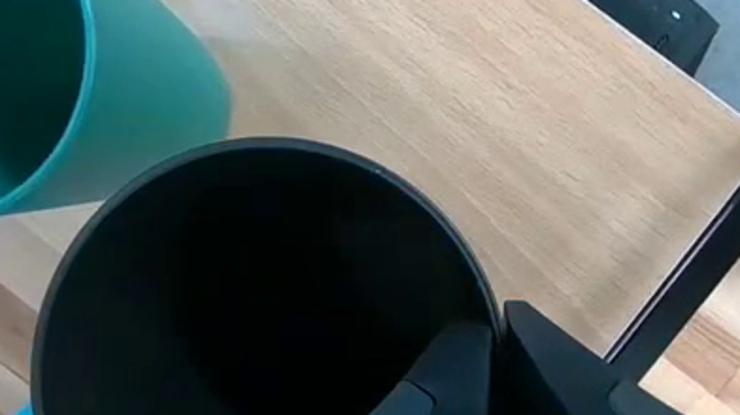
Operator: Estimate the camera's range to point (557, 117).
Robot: 21.9 cm
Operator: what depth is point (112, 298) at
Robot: 11.8 cm
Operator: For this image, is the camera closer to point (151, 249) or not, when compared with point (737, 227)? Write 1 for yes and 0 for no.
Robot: 1
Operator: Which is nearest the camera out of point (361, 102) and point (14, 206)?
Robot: point (14, 206)
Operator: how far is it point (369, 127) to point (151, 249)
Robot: 12.6 cm
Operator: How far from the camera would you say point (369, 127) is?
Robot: 23.5 cm
